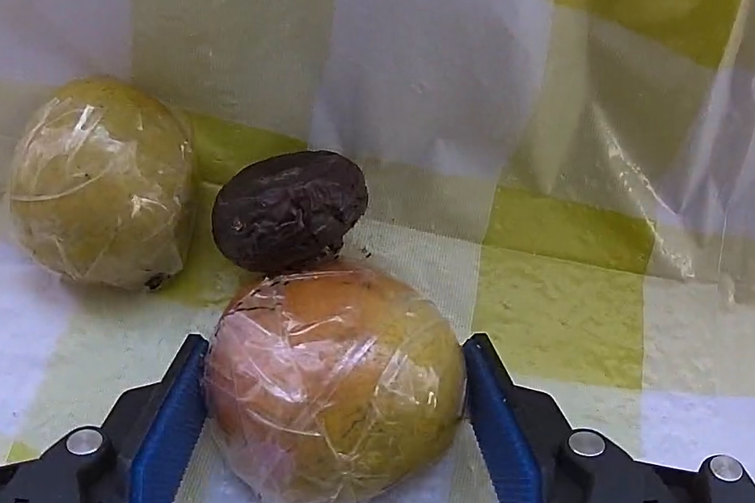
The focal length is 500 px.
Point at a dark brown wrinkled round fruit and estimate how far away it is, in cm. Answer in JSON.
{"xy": [286, 212], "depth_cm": 11.1}
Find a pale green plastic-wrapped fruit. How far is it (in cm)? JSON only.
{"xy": [102, 175], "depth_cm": 12.0}
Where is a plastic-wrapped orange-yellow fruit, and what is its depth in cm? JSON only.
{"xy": [335, 372], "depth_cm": 9.3}
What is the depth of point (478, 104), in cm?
12.7
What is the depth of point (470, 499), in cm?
10.8
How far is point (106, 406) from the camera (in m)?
0.117
